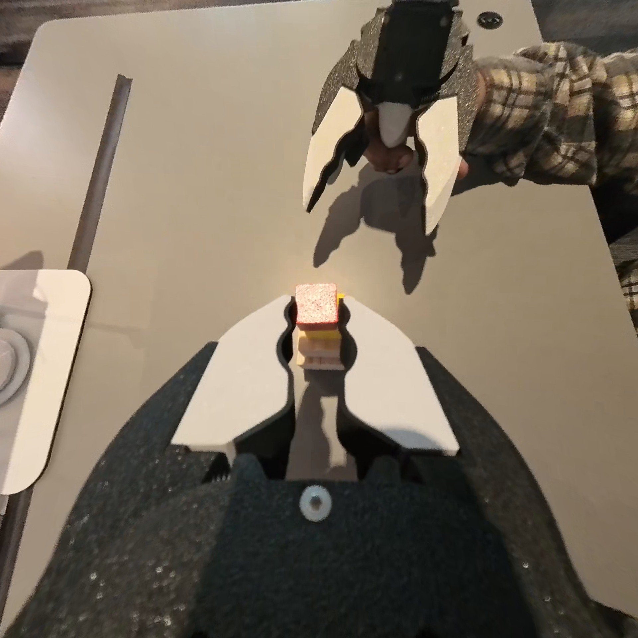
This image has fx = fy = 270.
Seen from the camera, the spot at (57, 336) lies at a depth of 287 mm.
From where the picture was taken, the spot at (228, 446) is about 62 mm away.
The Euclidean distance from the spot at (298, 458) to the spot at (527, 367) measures 234 mm.
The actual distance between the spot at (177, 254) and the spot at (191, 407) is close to 289 mm.
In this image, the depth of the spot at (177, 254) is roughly 310 mm.
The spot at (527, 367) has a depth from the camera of 257 mm.
